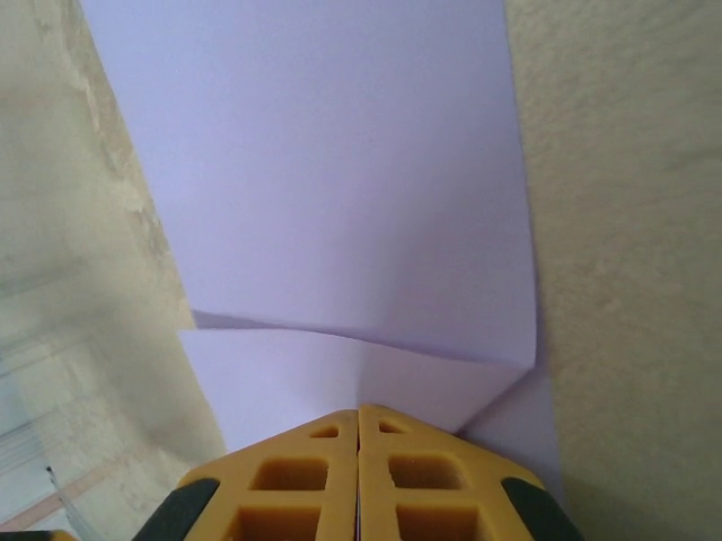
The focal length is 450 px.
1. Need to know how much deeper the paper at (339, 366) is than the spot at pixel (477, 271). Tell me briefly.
1.1 inches, approximately.
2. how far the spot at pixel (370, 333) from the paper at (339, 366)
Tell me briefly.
Best guess: 0.6 inches.
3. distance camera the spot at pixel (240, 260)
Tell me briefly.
Maybe 4.2 inches.
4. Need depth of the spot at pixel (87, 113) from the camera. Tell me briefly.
Somewhere near 5.4 inches.
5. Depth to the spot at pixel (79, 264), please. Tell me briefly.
About 7.7 inches.
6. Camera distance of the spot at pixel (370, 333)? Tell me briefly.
3.3 inches, roughly.
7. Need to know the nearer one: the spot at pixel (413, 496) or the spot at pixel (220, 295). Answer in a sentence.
The spot at pixel (413, 496) is closer to the camera.
